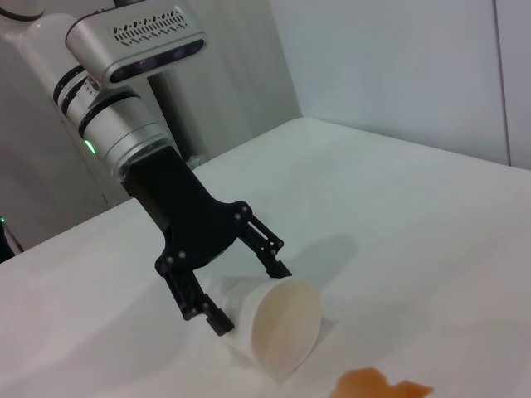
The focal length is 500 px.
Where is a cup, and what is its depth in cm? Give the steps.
Location: (278, 327)
Edge pixels: (262, 279), (262, 372)
Size in the image = 372 - 279 = 93 px
Real size ≈ 6.9 cm
Distance from the camera = focal length * real size / size in the image = 500 * 6.9 / 93 = 37.1 cm
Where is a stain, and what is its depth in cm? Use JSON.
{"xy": [381, 384], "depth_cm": 36.3}
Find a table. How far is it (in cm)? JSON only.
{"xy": [399, 216], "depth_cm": 54.2}
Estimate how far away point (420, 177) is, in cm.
60.1
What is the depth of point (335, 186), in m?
0.644
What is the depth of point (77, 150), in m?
2.091
